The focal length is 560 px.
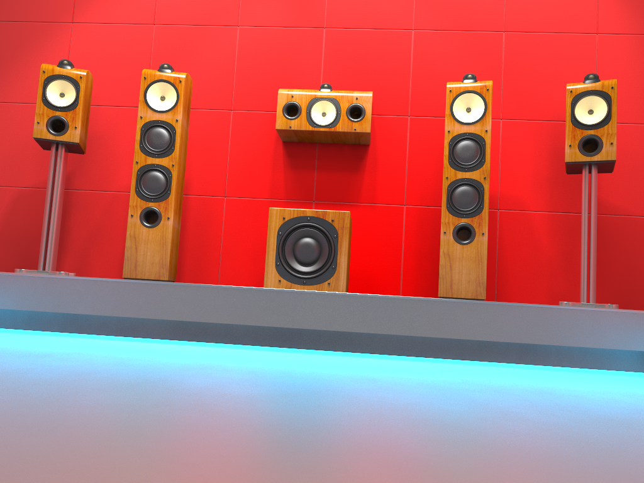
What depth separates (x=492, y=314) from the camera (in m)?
2.18

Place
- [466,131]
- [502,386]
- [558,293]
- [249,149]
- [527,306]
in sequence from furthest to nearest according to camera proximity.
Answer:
[249,149], [558,293], [466,131], [527,306], [502,386]

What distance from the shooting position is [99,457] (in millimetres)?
756

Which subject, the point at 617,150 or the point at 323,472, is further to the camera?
the point at 617,150

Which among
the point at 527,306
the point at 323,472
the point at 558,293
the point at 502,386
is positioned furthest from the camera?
the point at 558,293

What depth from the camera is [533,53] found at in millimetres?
3070

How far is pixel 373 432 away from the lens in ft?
3.25

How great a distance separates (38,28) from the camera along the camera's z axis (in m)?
3.32

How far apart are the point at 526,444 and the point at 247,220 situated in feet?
7.59

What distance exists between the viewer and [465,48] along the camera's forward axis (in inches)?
122

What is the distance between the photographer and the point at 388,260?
3.02m

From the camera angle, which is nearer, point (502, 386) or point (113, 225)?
point (502, 386)

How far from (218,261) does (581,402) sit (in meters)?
2.08

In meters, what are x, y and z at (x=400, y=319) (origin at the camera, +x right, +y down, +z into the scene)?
(0.31, 0.31, 2.20)

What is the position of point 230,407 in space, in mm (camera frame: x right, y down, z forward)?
(-186, 336, 1131)

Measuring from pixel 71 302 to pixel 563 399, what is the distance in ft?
6.18

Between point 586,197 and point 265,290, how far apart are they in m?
1.47

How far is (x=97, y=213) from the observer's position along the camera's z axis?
317 cm

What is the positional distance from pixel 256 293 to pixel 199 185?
43.9 inches

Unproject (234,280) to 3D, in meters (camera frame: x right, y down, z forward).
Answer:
(-0.48, 0.21, 3.07)

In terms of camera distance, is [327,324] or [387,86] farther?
[387,86]

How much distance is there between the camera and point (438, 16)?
10.3ft

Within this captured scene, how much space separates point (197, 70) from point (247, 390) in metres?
2.37
